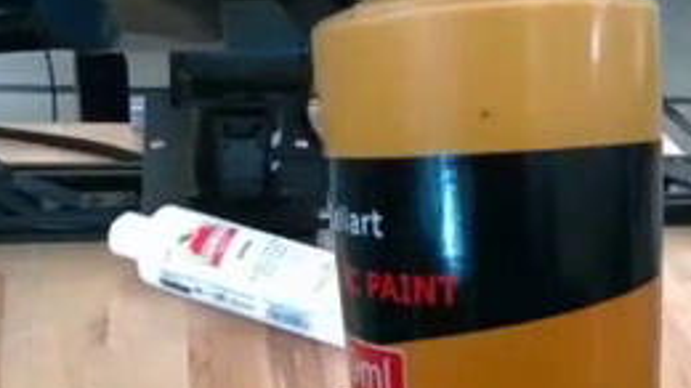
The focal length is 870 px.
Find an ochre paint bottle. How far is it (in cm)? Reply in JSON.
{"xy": [487, 78], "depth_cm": 7.4}
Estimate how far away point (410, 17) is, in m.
0.074
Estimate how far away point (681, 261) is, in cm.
62.7
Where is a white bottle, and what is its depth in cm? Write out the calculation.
Position in the image: (259, 275)
Edge pixels: (220, 306), (243, 230)
Span in the image = √((243 - 220)² + (306 - 230)²) = 79 px
True span ≈ 4.5 cm
Distance from the camera = focal length × true span / span in the image = 870 × 4.5 / 79 = 49.6 cm
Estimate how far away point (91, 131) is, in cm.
68.4
